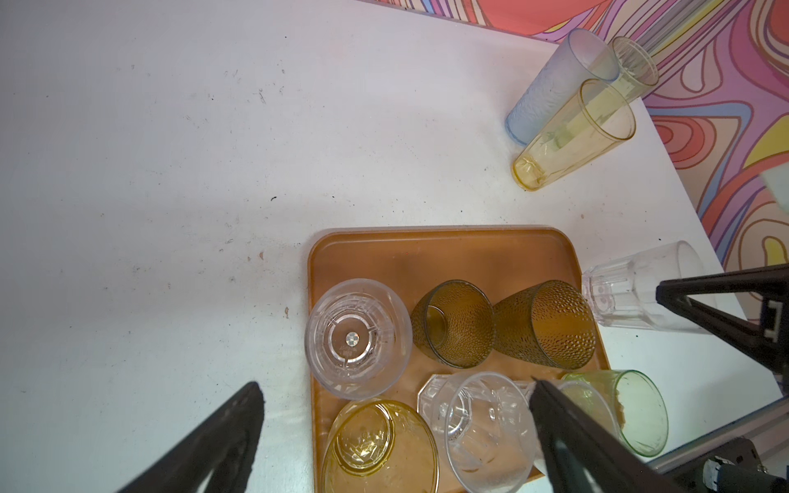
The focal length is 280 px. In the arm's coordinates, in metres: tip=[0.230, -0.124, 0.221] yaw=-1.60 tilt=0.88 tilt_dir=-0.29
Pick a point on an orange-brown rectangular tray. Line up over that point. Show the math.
Orange-brown rectangular tray: at (505, 259)
Where the gripper would land: (331, 373)
Offset right in the image ≈ 0.226 m
Offset up in the image ≈ 0.132 m
Image right, in the arm's axes = (cos(yaw), sin(yaw)) = (cos(-1.60), sin(-1.60)) = (-0.029, -1.000)
Image up, in the arm's axes = (-sin(yaw), cos(yaw)) = (1.000, -0.029)
Move = offset right * image right + offset up * image up = 0.226 * (-0.029, -1.000) + 0.132 * (1.000, -0.029) = (0.125, -0.230) m
Goal = tip + move = (0.230, -0.124) + (0.125, -0.230) = (0.355, -0.354) m
Distance to move = sqrt(0.125^2 + (-0.230)^2) = 0.262 m
Lined up before moving (within 0.02 m)? 0.262 >= 0.02, so no
